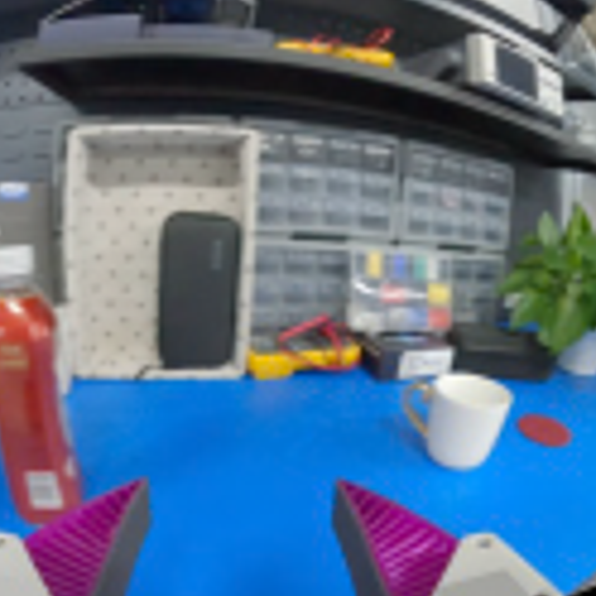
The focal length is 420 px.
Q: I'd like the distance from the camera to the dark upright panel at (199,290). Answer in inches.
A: 22.0 inches
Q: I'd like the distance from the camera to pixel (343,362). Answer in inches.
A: 25.2 inches
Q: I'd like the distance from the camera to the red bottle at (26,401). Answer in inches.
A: 9.1 inches
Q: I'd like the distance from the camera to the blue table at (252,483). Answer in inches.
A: 14.5 inches
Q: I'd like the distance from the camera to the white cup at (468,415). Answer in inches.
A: 14.8 inches
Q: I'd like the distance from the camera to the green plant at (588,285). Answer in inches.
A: 21.9 inches
